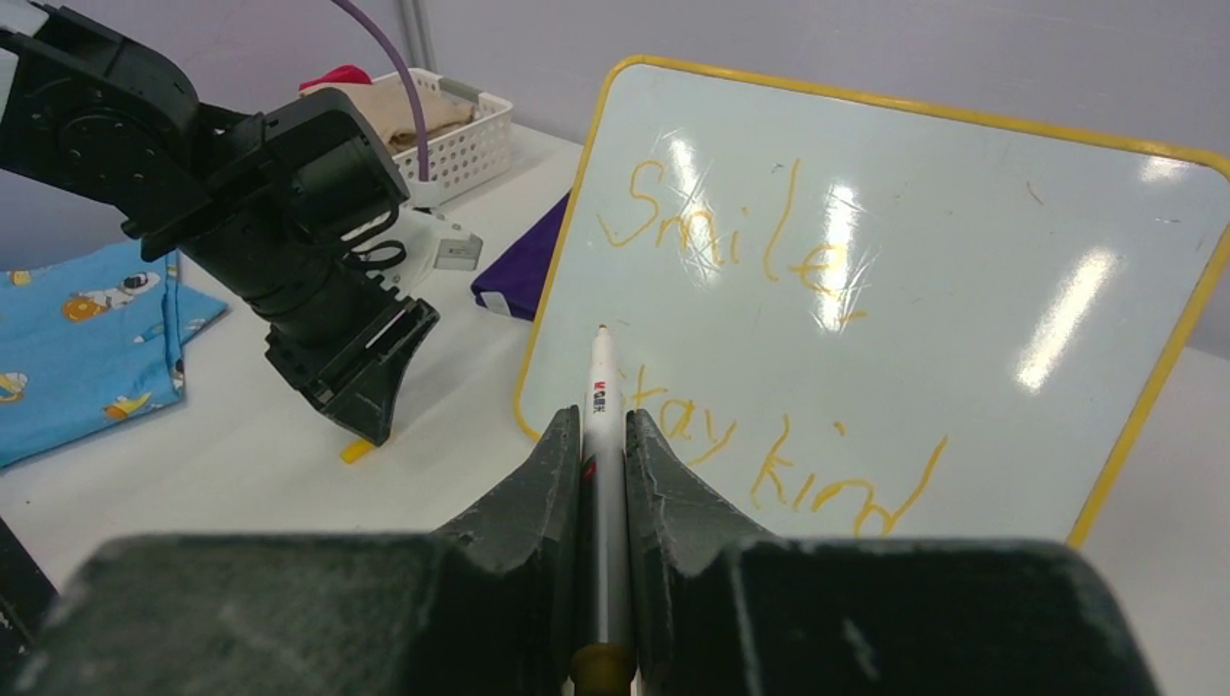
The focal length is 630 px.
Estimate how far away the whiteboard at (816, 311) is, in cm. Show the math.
Actual span ≈ 35.0 cm
Edge pixels: (551, 266), (1167, 372)
Span in pixels = √((1167 - 551)² + (372 - 266)²) = 625 px
Depth = focal length × actual span / span in pixels = 630 × 35.0 / 625 = 35.3 cm
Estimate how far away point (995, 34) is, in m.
0.537
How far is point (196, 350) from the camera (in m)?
0.569
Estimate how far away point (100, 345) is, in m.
0.553
